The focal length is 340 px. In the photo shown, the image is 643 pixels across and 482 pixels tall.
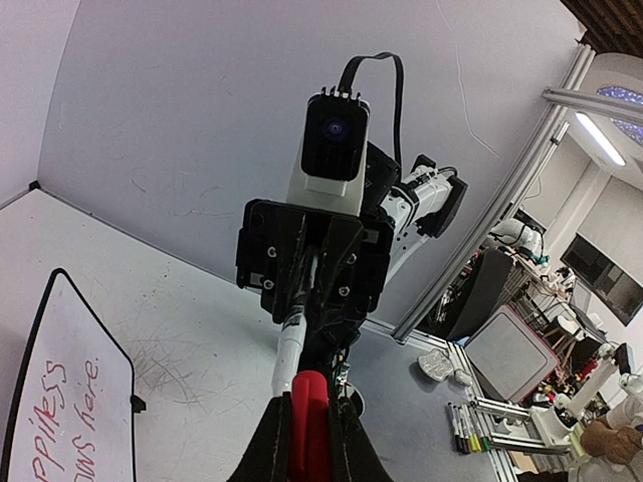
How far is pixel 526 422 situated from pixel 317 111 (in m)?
1.072

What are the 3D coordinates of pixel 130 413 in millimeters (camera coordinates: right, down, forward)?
(-242, 236, 367)

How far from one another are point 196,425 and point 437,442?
501mm

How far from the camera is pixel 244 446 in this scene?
1.464ft

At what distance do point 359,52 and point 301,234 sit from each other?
0.541 m

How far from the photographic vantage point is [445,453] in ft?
1.927

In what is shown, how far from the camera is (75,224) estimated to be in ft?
2.121

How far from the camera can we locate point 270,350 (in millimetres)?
652

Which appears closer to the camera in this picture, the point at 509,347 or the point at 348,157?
the point at 348,157

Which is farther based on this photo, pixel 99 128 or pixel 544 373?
pixel 544 373

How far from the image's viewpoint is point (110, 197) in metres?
0.711

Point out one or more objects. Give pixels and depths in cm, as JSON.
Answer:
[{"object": "cap", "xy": [309, 426], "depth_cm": 7.5}, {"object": "marker", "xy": [289, 349], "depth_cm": 12.5}]

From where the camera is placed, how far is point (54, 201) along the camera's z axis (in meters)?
0.660

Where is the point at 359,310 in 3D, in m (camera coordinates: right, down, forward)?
(0.031, 0.051, 0.225)

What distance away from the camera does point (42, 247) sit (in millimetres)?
538

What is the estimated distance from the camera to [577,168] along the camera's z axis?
3376 mm

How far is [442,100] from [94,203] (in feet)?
2.689

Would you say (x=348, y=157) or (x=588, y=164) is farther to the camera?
(x=588, y=164)
